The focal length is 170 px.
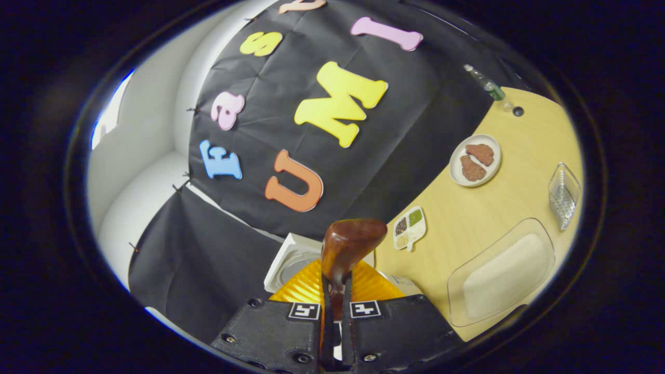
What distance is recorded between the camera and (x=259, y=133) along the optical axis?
70.8cm

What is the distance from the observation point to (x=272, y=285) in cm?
32.8

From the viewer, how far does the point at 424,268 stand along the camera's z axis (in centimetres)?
39.0

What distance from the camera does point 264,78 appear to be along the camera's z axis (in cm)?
56.9

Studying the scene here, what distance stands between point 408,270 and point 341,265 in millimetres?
493

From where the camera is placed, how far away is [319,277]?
0.103 meters

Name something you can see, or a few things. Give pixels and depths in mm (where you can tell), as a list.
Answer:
- table [467,218]: 341 mm
- spoon [349,241]: 76 mm
- bottle [486,83]
- clear chopstick holder [563,194]

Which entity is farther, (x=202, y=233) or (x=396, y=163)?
(x=202, y=233)

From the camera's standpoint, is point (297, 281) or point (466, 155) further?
point (466, 155)

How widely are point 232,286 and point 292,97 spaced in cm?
135.9

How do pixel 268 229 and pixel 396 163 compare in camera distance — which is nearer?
pixel 396 163

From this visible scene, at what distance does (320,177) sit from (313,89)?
1.501 ft

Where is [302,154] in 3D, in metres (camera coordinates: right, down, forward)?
(-0.140, -0.189, 0.723)

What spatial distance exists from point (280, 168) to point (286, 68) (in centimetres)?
56.0

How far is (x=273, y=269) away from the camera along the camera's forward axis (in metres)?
0.316

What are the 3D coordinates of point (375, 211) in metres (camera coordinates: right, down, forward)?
(0.202, 0.110, 0.769)

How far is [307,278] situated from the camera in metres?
0.100

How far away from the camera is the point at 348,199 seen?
30.55 inches
